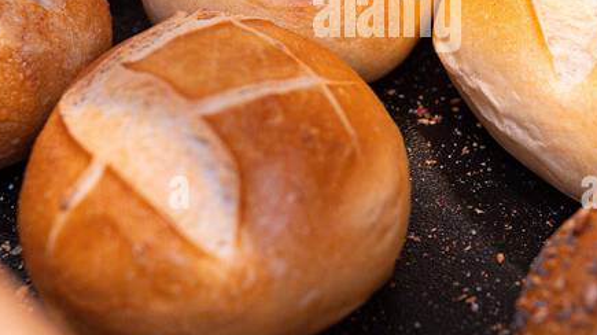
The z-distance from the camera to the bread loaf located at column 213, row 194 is 343 mm.
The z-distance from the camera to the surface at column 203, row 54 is 371 mm.
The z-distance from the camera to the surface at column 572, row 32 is 392 mm.
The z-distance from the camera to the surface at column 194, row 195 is 342 mm.
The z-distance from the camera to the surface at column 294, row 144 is 354 mm.
